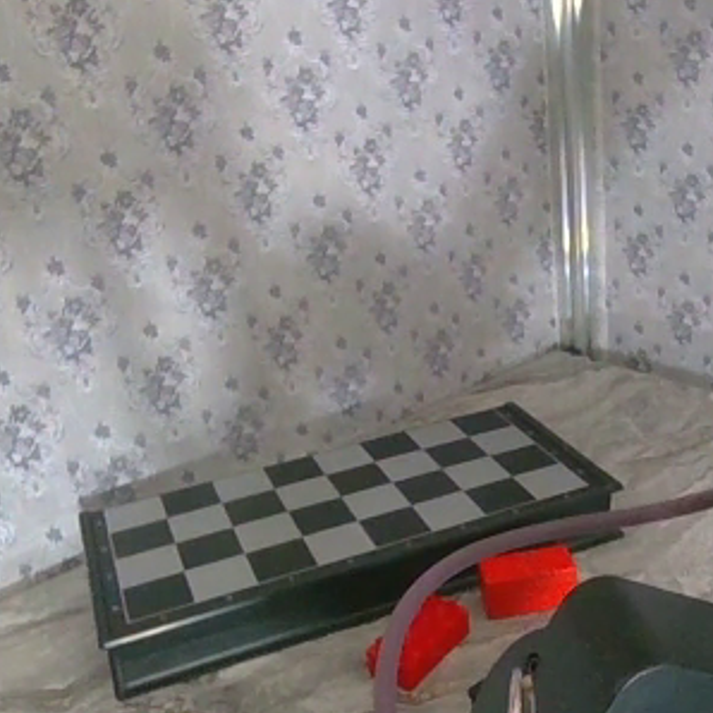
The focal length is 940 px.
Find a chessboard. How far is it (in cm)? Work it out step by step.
Position in the image: (218, 573)
Edges: (95, 607), (585, 458)
Span in pixels = √((585 - 95)² + (607 - 458)²) = 512 px
True span ≈ 35.2 cm
Depth = focal length · true span / span in pixels = 940 · 35.2 / 512 = 64.6 cm
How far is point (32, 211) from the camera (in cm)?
64.7
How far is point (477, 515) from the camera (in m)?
0.643
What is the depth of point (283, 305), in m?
0.811
